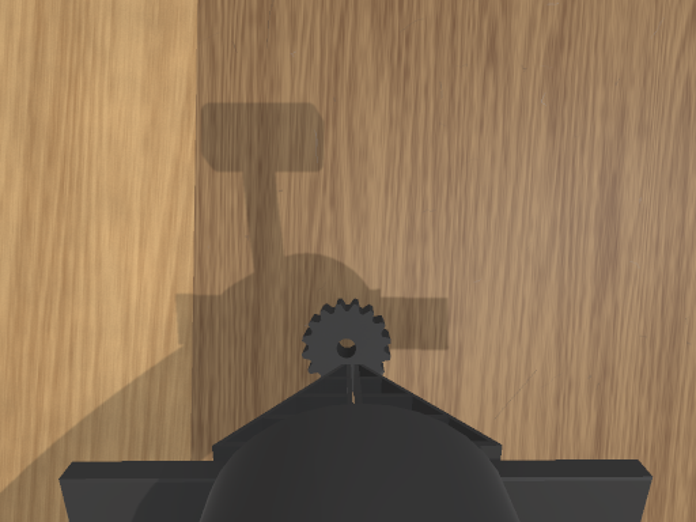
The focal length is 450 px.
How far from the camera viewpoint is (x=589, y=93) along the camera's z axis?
0.689ft

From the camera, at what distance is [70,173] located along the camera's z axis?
0.722ft

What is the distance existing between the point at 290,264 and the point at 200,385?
0.249ft

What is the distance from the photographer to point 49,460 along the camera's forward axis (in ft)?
0.754

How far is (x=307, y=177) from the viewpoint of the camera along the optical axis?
0.216m

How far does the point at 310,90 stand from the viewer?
21.3 cm

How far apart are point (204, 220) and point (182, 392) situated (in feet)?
0.286

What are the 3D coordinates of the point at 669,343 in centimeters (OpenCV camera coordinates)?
(15.6, 4.0, 21.7)

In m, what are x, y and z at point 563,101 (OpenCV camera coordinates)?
(0.101, -0.075, 0.210)

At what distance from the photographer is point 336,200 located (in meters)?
0.216

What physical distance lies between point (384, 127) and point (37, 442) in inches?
9.32

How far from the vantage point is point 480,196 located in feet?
0.703

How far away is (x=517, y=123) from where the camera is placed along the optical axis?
21.2 cm

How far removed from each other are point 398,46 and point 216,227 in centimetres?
12.2
